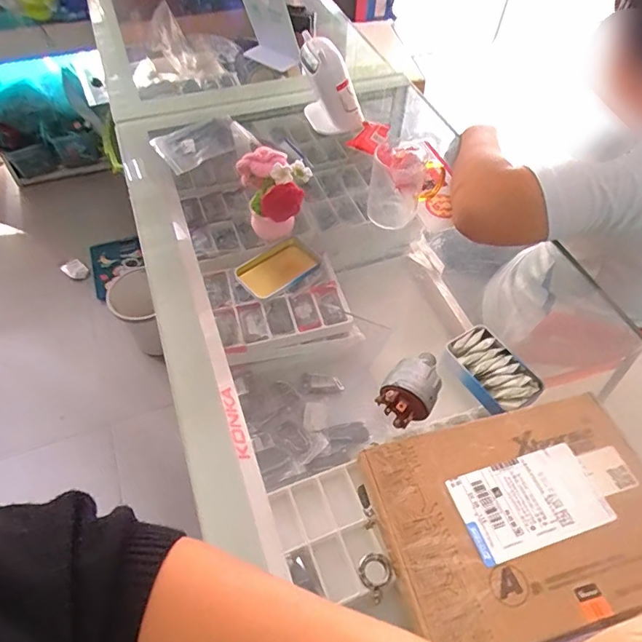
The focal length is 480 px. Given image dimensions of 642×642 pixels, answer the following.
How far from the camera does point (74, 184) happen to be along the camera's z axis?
1916 millimetres

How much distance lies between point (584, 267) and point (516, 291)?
0.702ft

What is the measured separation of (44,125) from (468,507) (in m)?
1.997

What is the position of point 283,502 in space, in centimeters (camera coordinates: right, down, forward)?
(-5.6, 26.9, 71.2)

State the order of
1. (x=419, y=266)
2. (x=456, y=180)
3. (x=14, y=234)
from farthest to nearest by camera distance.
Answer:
1. (x=14, y=234)
2. (x=419, y=266)
3. (x=456, y=180)

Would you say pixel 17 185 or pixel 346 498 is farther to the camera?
pixel 17 185

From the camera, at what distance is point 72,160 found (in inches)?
78.63

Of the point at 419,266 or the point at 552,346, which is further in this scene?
the point at 419,266

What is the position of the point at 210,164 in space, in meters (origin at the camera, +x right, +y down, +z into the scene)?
(-0.202, -0.287, 0.879)

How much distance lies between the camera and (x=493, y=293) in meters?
1.008

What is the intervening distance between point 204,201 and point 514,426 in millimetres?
704

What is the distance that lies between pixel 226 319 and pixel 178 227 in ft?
0.605

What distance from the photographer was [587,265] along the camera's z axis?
0.713 metres

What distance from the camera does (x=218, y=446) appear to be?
487mm

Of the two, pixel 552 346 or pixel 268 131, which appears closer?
pixel 552 346

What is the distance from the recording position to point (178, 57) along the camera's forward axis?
154.6 cm

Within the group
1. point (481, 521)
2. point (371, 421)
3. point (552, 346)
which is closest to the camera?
point (481, 521)

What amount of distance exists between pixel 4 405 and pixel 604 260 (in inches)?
69.39

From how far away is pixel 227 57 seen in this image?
146.8 cm

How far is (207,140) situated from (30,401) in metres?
1.269

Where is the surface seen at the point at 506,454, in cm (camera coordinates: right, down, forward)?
(17.3, 12.5, 44.9)

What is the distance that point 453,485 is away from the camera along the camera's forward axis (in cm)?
43.0

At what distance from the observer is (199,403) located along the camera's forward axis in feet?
1.692
